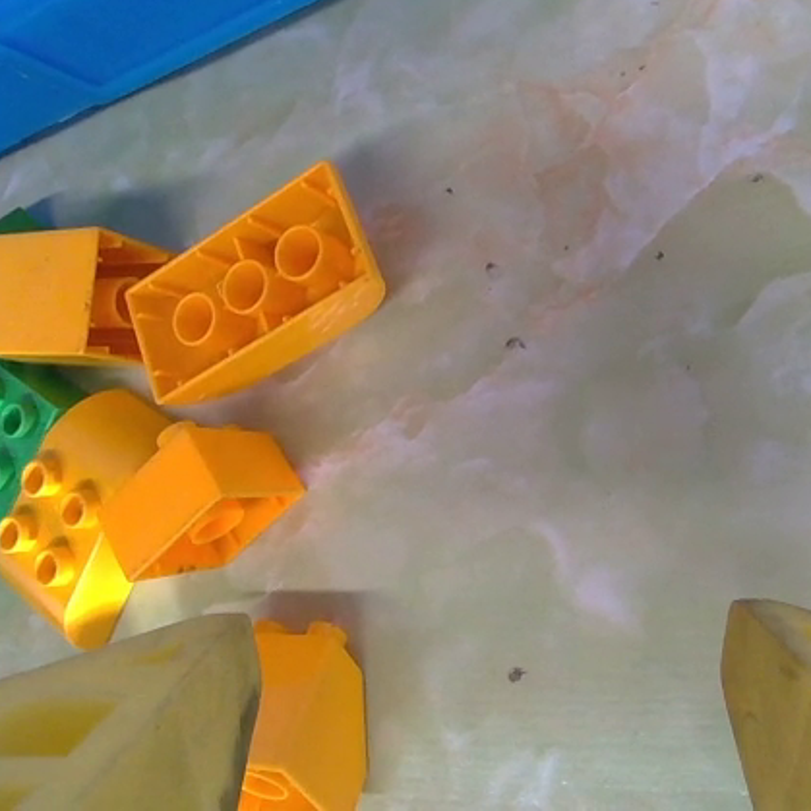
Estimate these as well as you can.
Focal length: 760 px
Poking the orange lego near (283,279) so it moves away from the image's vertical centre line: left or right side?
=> right
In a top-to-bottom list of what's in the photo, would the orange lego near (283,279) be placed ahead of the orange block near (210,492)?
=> yes
